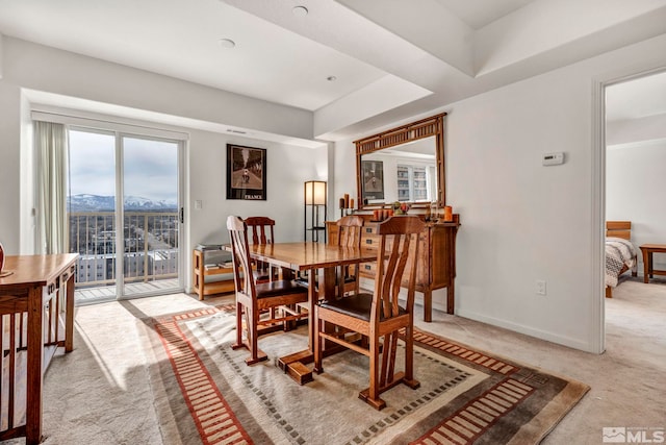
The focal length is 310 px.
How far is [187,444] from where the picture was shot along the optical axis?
4.48 feet

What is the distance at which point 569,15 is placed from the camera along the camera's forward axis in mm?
2096

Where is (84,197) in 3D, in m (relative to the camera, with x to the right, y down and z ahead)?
(-2.83, -0.28, 3.58)

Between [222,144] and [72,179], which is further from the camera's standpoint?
[222,144]

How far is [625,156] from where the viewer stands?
527 centimetres

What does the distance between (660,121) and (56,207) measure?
26.5ft

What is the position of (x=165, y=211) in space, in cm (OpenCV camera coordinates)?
(-219, -15, 411)

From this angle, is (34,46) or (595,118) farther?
(34,46)

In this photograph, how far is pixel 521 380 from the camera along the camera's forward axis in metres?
1.90

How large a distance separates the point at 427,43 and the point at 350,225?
59.4 inches

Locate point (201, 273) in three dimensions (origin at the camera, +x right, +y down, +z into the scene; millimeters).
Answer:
(-1577, 611, 3764)

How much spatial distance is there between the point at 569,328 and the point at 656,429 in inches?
40.7

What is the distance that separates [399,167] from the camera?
3844 mm

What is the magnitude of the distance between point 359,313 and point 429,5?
87.1 inches

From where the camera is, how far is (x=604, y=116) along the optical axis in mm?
2322

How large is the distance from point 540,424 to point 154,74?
4.30m

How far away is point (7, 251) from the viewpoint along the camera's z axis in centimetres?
263

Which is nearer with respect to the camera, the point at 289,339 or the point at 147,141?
the point at 289,339

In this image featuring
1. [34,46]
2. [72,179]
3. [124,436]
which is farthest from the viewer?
[72,179]

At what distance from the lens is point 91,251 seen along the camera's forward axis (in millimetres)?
3680

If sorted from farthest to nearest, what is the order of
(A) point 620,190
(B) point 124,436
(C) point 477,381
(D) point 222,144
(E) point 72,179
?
(A) point 620,190 → (D) point 222,144 → (E) point 72,179 → (C) point 477,381 → (B) point 124,436

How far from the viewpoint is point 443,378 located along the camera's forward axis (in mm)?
1923

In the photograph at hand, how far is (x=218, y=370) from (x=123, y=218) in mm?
2721
